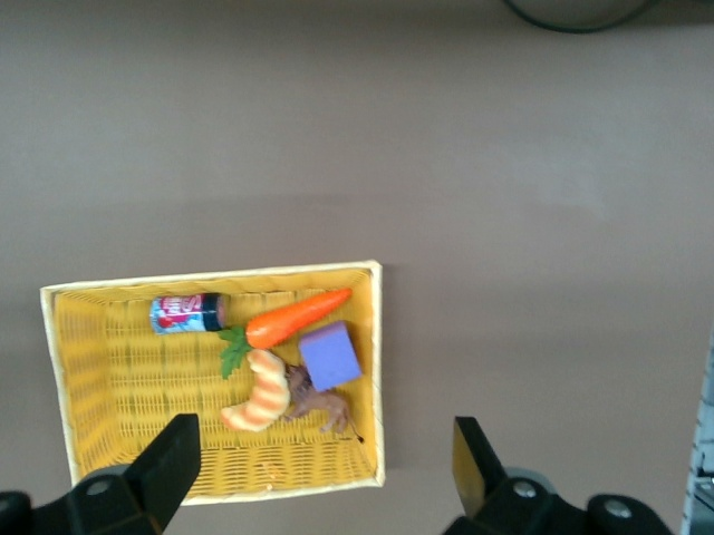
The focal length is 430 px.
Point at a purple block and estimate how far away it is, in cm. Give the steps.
Position in the image: (326, 348)
Edges: (319, 329), (340, 383)
Size in pixels = sqrt((340 - 319)^2 + (383 - 329)^2) = 58 px
True size: about 7.0 cm
Depth = focal length * true size / size in pixels = 430 * 7.0 / 58 = 51.9 cm
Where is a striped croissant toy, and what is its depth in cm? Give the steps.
Position in the image: (269, 401)
Edges: (244, 429), (278, 358)
Size in pixels = sqrt((278 - 244)^2 + (429 - 358)^2) = 79 px
True size: about 10.4 cm
Depth = focal length * true size / size in pixels = 430 * 10.4 / 79 = 56.6 cm
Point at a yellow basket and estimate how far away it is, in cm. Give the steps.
Position in the image: (125, 378)
Edges: (60, 399), (379, 375)
Size in pixels = sqrt((379 - 60)^2 + (399 - 375)^2) = 320 px
True size: about 38.3 cm
Depth = focal length * true size / size in pixels = 430 * 38.3 / 320 = 51.5 cm
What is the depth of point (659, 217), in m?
0.596
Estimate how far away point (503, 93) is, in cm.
55.9
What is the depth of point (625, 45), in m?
0.563
